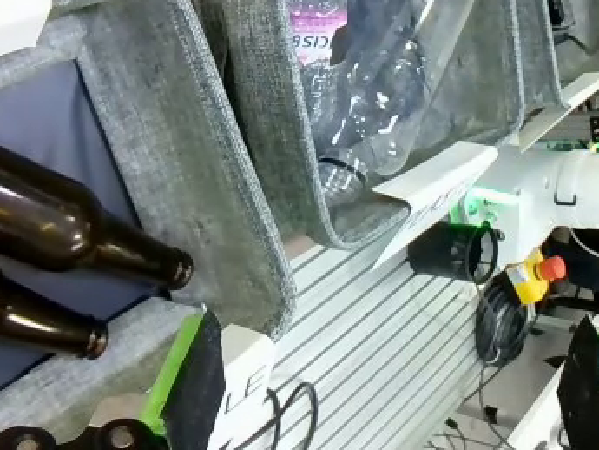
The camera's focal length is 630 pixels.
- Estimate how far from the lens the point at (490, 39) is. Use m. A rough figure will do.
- The point at (490, 39) sits about 0.57 metres away.
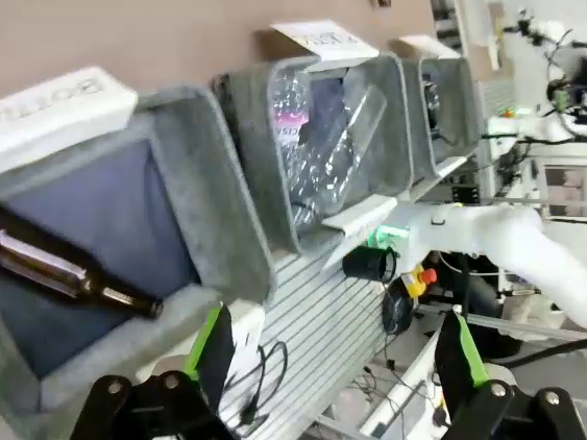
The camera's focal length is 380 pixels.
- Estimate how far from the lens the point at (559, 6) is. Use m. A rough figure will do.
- The point at (559, 6) sits about 1.93 metres away.
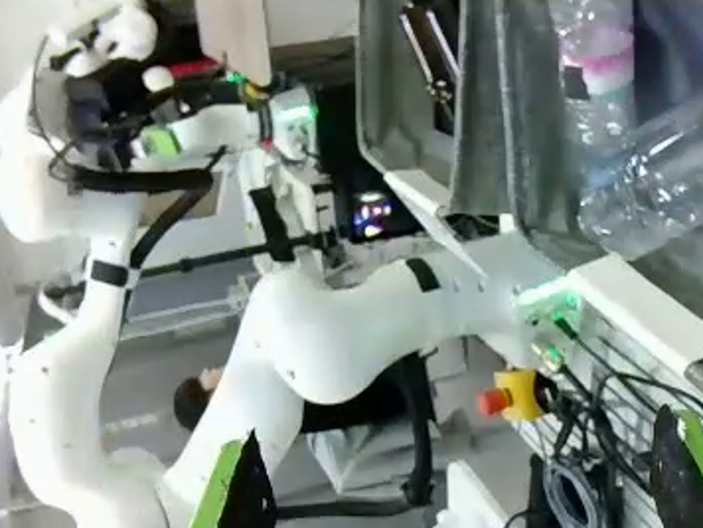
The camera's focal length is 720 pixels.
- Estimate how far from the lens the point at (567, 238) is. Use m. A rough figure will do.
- The point at (567, 238) sits about 0.51 metres away.
